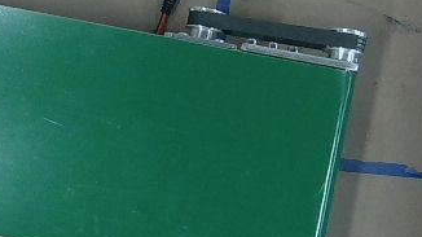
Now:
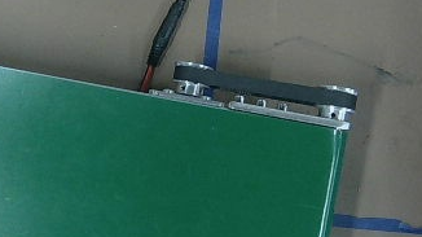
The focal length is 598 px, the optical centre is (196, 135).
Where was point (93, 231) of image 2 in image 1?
[111, 167]
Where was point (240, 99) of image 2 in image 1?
[252, 41]
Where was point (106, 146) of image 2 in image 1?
[123, 86]
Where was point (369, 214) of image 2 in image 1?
[376, 158]
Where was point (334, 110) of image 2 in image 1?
[344, 52]
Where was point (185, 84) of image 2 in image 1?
[199, 29]
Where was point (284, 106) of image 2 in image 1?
[295, 49]
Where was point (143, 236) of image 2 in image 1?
[158, 173]
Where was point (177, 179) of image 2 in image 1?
[191, 118]
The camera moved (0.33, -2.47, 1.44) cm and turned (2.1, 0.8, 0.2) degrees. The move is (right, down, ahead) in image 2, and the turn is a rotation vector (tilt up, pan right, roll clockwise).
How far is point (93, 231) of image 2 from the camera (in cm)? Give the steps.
Same point in image 1: (111, 167)
Lens distortion: small
With the camera's turn undone = (111, 167) rotated by (-2.1, -0.8, -0.2) degrees = (102, 189)
Shift in y = 189 - 231 = -42 px
Pixels from centre = 189 - 135 = 54 px
Depth = (focal length * move down - pixels from centre * move ahead) / shift = (598 * (-2.47) - 54 * 1.44) / (-42) = (-1477.06 - 77.76) / (-42) = -1554.82 / (-42) = 37.0 cm
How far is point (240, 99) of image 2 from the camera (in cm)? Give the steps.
Same point in image 1: (252, 41)
Lens distortion: small
With the camera's turn undone = (252, 41) rotated by (-2.1, -0.8, -0.2) degrees = (243, 63)
Shift in y = 63 - 99 = -36 px
Pixels from centre = 63 - 135 = -72 px
Depth = (focal length * move down - pixels from centre * move ahead) / shift = (598 * (-2.47) - (-72) * 1.44) / (-36) = (-1477.06 - (-103.68)) / (-36) = -1373.38 / (-36) = 38.1 cm
